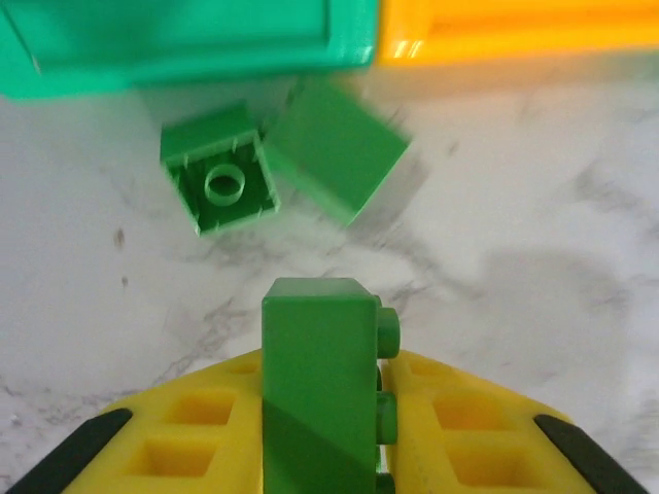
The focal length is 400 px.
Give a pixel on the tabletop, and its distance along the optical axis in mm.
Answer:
(535, 257), 163 mm

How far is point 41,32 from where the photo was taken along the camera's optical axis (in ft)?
0.377

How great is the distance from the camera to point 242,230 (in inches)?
6.10

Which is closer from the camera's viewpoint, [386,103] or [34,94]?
[34,94]

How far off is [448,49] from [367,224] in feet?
0.220

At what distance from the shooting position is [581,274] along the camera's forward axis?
164 millimetres

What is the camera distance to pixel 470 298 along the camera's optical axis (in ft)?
0.523

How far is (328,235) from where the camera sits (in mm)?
157

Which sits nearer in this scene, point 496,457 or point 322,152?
point 496,457

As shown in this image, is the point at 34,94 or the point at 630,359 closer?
the point at 34,94

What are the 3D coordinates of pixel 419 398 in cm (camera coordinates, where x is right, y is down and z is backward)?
(1.6, 2.6, -6.9)

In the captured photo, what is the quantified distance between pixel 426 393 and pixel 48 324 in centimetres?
14.3

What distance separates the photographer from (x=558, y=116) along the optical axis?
16.8 cm

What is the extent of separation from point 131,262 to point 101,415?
0.320 ft

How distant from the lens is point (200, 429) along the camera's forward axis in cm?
6.0

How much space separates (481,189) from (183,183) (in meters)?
0.114

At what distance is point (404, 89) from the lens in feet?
0.539

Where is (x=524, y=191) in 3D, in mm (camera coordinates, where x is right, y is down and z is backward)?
(81, -22, -165)
